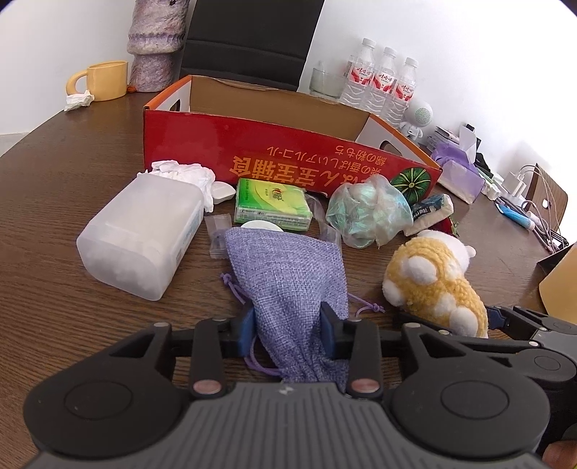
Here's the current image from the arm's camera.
**Question:** What is the depth value of the surface at <345, 346>? Report lengths in meters. Answer in a sentence.
**Answer:** By my estimate, the surface at <345, 346> is 0.100 metres from the camera.

**Question:** Camera distance of the surface at <366, 112>? Report lengths in meters. Answer in a sentence.
**Answer:** The surface at <366, 112> has a depth from the camera of 0.441 metres.

**Question:** Please report the distance between the lens and the surface at <265, 298>. Report lengths in meters. Answer in a sentence.
**Answer:** Looking through the camera, the surface at <265, 298> is about 0.147 metres away.

**Question:** Camera-to-surface at <195, 301> range? Report lengths in meters. Answer in a sentence.
**Answer:** Seen from the camera, the surface at <195, 301> lies at a depth of 0.169 metres.

**Question:** Need depth of the surface at <462, 100> from the camera. Report lengths in meters. Answer in a sentence.
**Answer:** In this image, the depth of the surface at <462, 100> is roughly 0.618 metres.

